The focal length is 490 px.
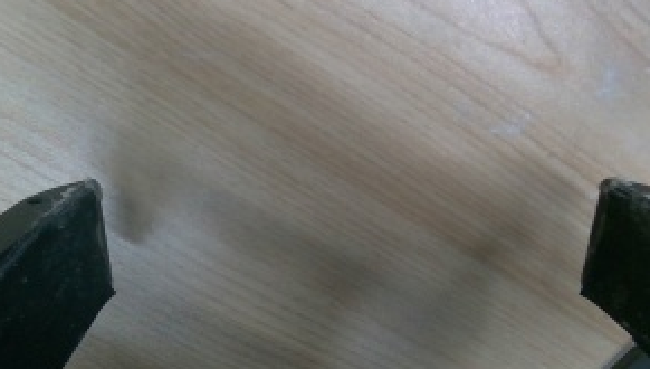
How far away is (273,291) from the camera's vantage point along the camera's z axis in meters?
0.110

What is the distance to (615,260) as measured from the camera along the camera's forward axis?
0.267 feet

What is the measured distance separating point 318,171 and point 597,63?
0.060 m

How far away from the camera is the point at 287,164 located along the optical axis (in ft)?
0.327

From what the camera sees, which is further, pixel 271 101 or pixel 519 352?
pixel 519 352

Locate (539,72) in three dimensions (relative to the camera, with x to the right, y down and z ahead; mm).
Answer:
(43, -22, 97)

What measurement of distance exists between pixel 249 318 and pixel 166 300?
19 mm

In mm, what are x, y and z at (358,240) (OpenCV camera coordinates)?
(7, 12, 107)

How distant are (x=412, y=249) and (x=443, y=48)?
0.142ft

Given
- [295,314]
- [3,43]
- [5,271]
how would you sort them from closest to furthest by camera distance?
[5,271], [3,43], [295,314]

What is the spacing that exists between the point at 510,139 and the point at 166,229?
0.245 feet

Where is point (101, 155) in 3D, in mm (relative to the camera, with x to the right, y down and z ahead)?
(-45, -6, 96)

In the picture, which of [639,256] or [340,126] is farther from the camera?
[340,126]

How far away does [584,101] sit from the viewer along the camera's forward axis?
0.100 meters

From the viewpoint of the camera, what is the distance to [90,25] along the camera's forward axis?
0.088 metres

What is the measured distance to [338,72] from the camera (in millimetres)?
94

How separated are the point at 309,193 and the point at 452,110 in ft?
0.111

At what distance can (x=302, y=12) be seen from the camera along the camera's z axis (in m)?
0.090

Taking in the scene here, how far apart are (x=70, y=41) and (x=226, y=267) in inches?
2.14

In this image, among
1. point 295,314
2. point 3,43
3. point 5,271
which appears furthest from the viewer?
point 295,314

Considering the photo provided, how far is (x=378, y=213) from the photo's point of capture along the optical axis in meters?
0.105

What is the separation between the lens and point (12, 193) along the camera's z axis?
0.320 feet
